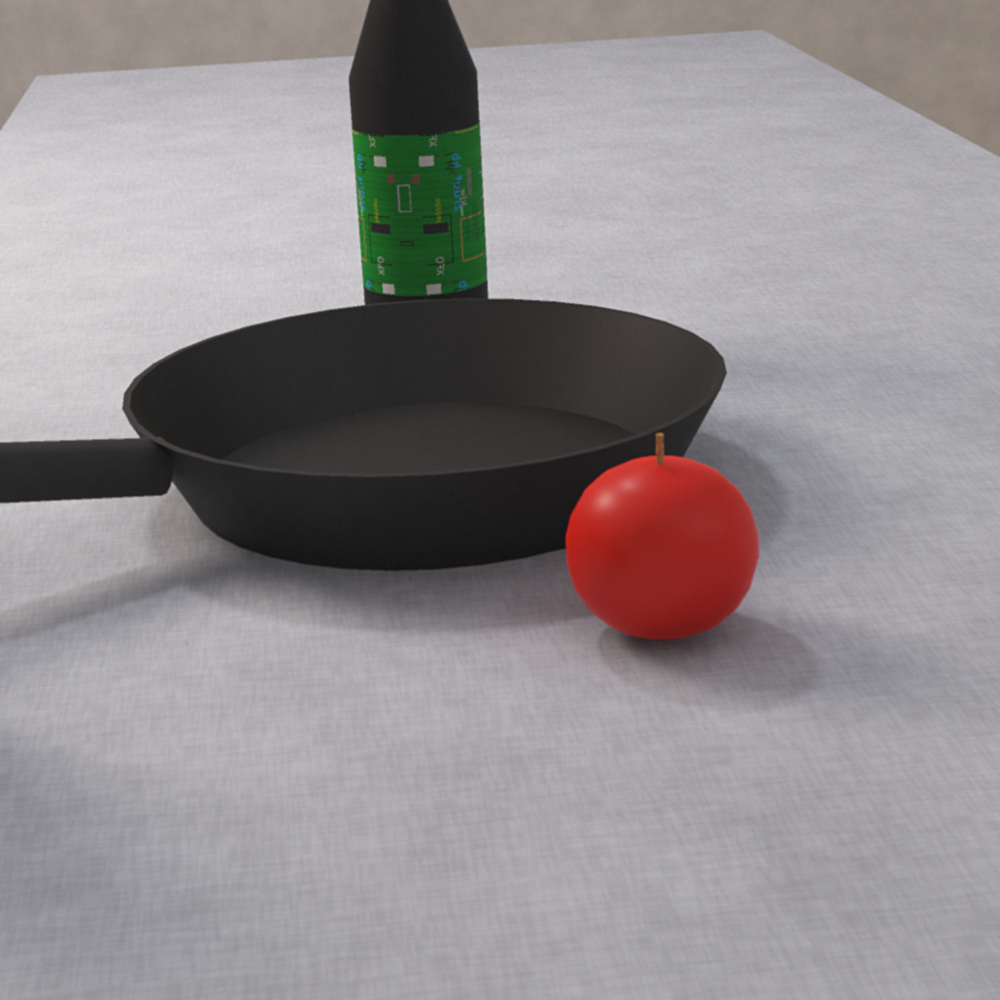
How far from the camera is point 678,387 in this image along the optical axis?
2.802ft

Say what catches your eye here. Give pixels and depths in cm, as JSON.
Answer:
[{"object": "pan", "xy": [393, 420], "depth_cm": 90.6}]

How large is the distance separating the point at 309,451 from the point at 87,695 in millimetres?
230

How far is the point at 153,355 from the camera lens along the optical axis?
103.7 centimetres

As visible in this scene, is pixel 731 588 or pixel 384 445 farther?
pixel 384 445

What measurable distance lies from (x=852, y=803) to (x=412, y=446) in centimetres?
34.3

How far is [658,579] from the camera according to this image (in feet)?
2.138

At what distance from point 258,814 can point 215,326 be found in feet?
1.764

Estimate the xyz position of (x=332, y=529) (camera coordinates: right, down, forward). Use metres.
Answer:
(-0.060, 0.011, 0.739)

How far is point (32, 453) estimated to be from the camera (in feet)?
2.411

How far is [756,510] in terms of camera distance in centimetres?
79.2

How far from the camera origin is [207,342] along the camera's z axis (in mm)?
888

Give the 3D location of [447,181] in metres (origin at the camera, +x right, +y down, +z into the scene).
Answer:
(-0.024, -0.146, 0.950)

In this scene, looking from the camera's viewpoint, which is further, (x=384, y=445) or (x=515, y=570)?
(x=384, y=445)

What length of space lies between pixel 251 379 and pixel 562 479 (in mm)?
216

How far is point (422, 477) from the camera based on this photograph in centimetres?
71.3

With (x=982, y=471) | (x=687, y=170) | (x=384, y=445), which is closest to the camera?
(x=982, y=471)

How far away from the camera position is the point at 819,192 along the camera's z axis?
4.347ft
